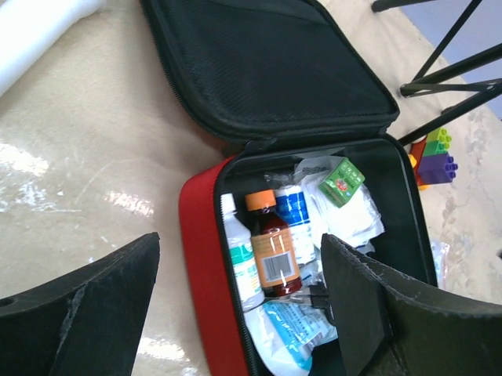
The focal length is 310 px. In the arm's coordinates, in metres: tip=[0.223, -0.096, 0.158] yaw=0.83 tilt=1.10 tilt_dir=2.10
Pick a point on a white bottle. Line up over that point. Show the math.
White bottle: at (252, 294)
Going straight down, the gripper lands at: (159, 242)
Offset right in the picture ≈ 0.068 m
Offset up in the picture ≈ -0.043 m
Picture right, in the arm's axes = (cos(yaw), sin(yaw)) = (cos(0.83), sin(0.83)) = (0.675, 0.738)
Picture up, in the arm's axes = (-sin(yaw), cos(yaw)) = (-0.738, 0.675)
Move = offset right · picture right + offset up · picture up = 0.068 · (0.675, 0.738) + (-0.043) · (-0.738, 0.675) = (0.078, 0.021) m
Target = tip + move = (0.223, -0.096) + (0.078, 0.021) = (0.301, -0.075) m
Length of the move = √(0.078² + 0.021²) = 0.081 m
Lined up before moving (within 0.02 m)? 0.081 ≥ 0.02, so no
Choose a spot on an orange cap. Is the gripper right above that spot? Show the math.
Orange cap: at (263, 199)
Going straight down, the gripper lands at: (159, 242)
Offset right in the picture ≈ 0.085 m
Offset up in the picture ≈ 0.040 m
Picture right, in the arm's axes = (cos(yaw), sin(yaw)) = (cos(0.83), sin(0.83)) = (0.675, 0.738)
Picture up, in the arm's axes = (-sin(yaw), cos(yaw)) = (-0.738, 0.675)
Move = offset right · picture right + offset up · picture up = 0.085 · (0.675, 0.738) + 0.040 · (-0.738, 0.675) = (0.028, 0.090) m
Target = tip + move = (0.223, -0.096) + (0.028, 0.090) = (0.251, -0.006) m
Length of the move = √(0.028² + 0.090²) = 0.094 m
Lined up (within 0.02 m)? 0.094 ≥ 0.02, so no
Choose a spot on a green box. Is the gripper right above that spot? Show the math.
Green box: at (343, 180)
Going straight down, the gripper lands at: (159, 242)
Offset right in the picture ≈ 0.187 m
Offset up in the picture ≈ 0.070 m
Picture right, in the arm's axes = (cos(yaw), sin(yaw)) = (cos(0.83), sin(0.83)) = (0.675, 0.738)
Picture up, in the arm's axes = (-sin(yaw), cos(yaw)) = (-0.738, 0.675)
Move = offset right · picture right + offset up · picture up = 0.187 · (0.675, 0.738) + 0.070 · (-0.738, 0.675) = (0.075, 0.185) m
Target = tip + move = (0.223, -0.096) + (0.075, 0.185) = (0.298, 0.089) m
Length of the move = √(0.075² + 0.185²) = 0.200 m
Lined up (within 0.02 m)? 0.200 ≥ 0.02, so no
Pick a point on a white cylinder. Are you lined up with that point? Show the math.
White cylinder: at (32, 23)
Going straight down, the gripper lands at: (159, 242)
Offset right in the picture ≈ -0.107 m
Offset up in the picture ≈ 0.149 m
Picture right, in the arm's axes = (cos(yaw), sin(yaw)) = (cos(0.83), sin(0.83)) = (0.675, 0.738)
Picture up, in the arm's axes = (-sin(yaw), cos(yaw)) = (-0.738, 0.675)
Move = offset right · picture right + offset up · picture up = -0.107 · (0.675, 0.738) + 0.149 · (-0.738, 0.675) = (-0.182, 0.022) m
Target = tip + move = (0.223, -0.096) + (-0.182, 0.022) = (0.041, -0.074) m
Length of the move = √((-0.182)² + 0.022²) = 0.183 m
Lined up (within 0.02 m)? 0.183 ≥ 0.02, so no
